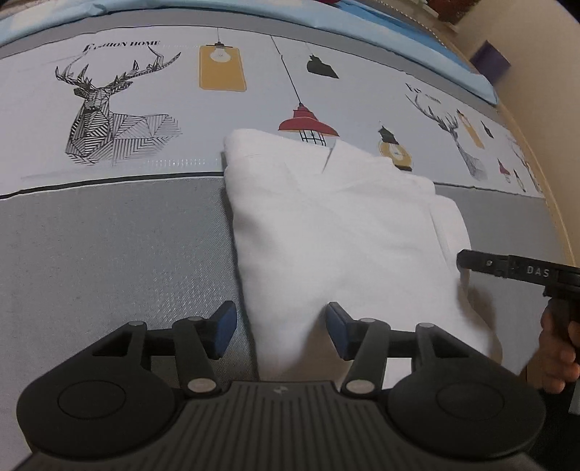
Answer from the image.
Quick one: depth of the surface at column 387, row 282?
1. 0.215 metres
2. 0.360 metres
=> 1. 0.215 metres
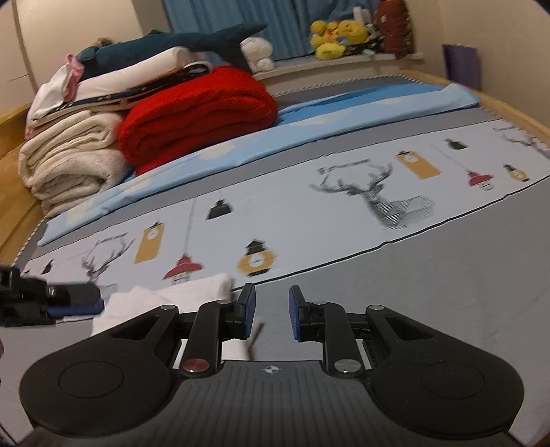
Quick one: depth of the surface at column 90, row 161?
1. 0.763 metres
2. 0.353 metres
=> 1. 0.763 metres
